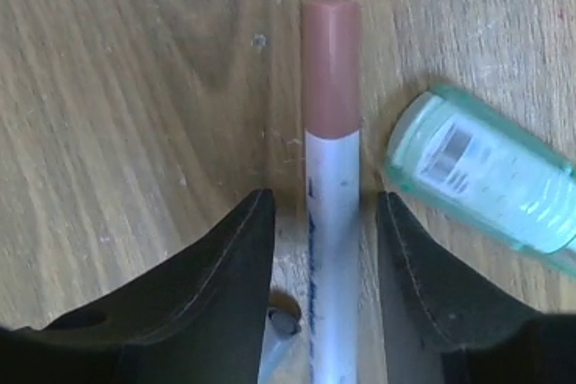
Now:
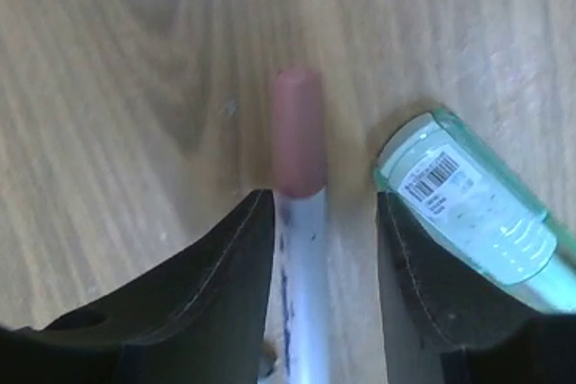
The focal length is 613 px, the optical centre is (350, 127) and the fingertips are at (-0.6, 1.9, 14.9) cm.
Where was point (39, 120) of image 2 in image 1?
[52, 50]
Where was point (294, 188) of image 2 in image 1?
[325, 127]
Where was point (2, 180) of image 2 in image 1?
[9, 116]
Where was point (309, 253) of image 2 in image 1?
[339, 200]
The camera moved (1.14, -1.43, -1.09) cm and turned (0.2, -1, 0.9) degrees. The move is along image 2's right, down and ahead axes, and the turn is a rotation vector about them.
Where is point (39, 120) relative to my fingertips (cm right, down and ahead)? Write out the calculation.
Match in image 1: (52, 50)
Lens distortion: small
Without the rotation = (52, 50) rotated by (-0.2, 1, -0.9) degrees = (64, 57)
Disparity in y = 57 - 120 = -63 px
Pixels from centre = 57 - 127 = -70 px
Depth = (focal length * move down - pixels from centre * move ahead) / disparity = (613 * (-1.43) - (-70) * (-1.09)) / (-63) = (-876.59 - 76.3) / (-63) = -952.89 / (-63) = 15.1 cm
Right of the camera = (x - centre x) * depth / focal length = (39 - 350) * 15.1 / 613 = -7.7 cm
Down from the camera = (y - centre y) * depth / focal length = (120 - 127) * 15.1 / 613 = -0.2 cm
From the fingertips = (right, down, depth) - fingertips = (-7.7, -0.2, 15.1) - (-0.6, 1.9, 14.9) = (-7.1, -2.1, 0.2) cm
If I closed now, would that point be between the fingertips? no
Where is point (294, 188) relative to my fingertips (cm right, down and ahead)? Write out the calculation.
Match in image 1: (325, 127)
Lens distortion: small
Without the rotation = (325, 127) rotated by (-0.2, 1, -0.9) degrees = (336, 129)
Disparity in y = 129 - 188 = -59 px
Pixels from centre = 129 - 127 = 2 px
Depth = (focal length * move down - pixels from centre * move ahead) / disparity = (613 * (-1.43) - 2 * (-1.09)) / (-59) = (-876.59 - (-2.18)) / (-59) = -874.41 / (-59) = 14.8 cm
Right of the camera = (x - centre x) * depth / focal length = (294 - 350) * 14.8 / 613 = -1.4 cm
Down from the camera = (y - centre y) * depth / focal length = (188 - 127) * 14.8 / 613 = 1.5 cm
From the fingertips = (right, down, depth) - fingertips = (-1.4, 1.5, 14.8) - (-0.6, 1.9, 14.9) = (-0.8, -0.4, -0.1) cm
If I closed now, would that point be between the fingertips? yes
